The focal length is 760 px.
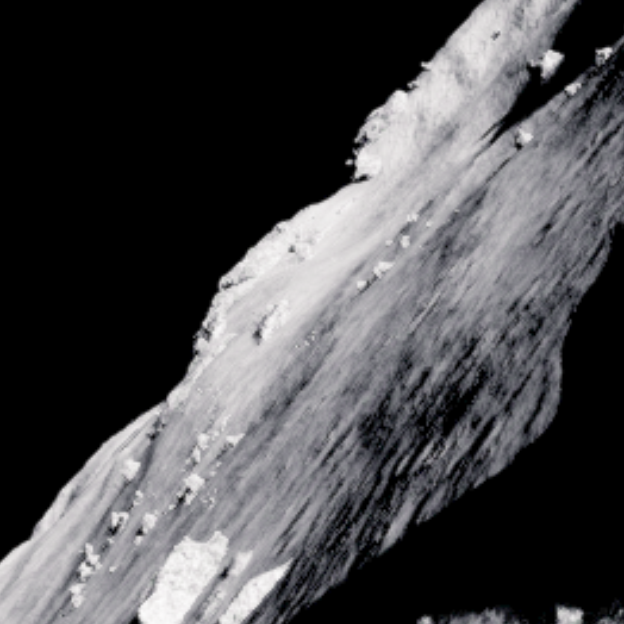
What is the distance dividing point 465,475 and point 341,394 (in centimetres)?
2922

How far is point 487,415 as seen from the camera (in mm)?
18242

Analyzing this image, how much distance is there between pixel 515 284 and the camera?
2923 cm

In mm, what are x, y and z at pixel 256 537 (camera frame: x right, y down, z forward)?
(-2447, 10271, 33616)

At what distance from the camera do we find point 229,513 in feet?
154

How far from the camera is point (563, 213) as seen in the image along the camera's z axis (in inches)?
1274

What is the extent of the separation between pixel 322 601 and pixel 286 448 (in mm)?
28754

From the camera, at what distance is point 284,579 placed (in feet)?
77.4

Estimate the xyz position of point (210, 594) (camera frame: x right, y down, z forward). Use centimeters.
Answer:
(-410, 1172, 3054)

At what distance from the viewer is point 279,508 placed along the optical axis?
1357 inches

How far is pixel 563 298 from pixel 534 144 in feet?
136

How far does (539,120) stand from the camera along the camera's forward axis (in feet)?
262

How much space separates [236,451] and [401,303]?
24.6m

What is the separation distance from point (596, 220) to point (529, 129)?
58156 mm

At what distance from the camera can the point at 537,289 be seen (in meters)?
25.3

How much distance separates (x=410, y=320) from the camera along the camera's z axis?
44520mm

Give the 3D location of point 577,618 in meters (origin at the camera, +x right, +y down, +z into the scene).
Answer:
(2.87, 3.31, 7.74)

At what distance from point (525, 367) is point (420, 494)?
161 inches
